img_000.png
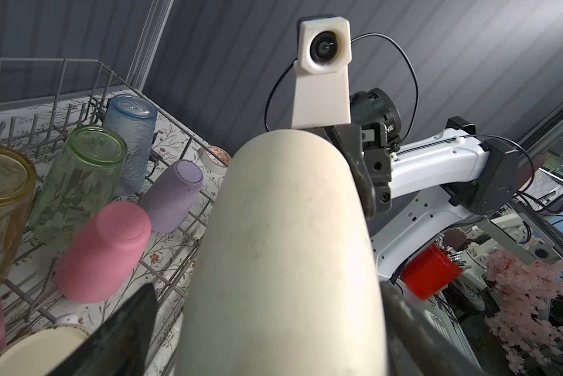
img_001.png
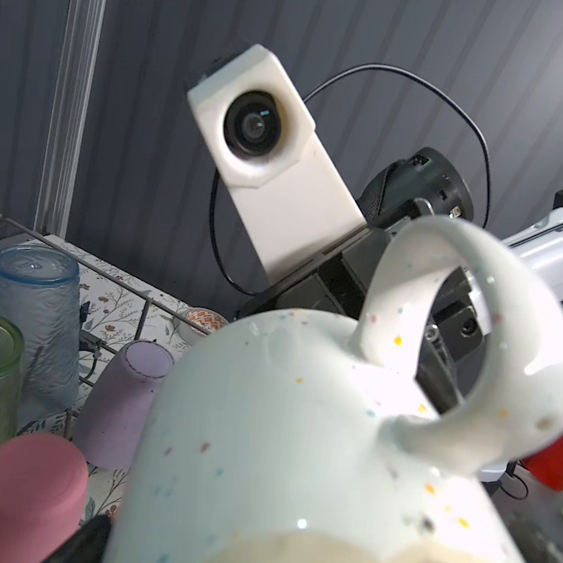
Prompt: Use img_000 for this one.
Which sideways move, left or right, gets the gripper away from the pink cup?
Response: Right

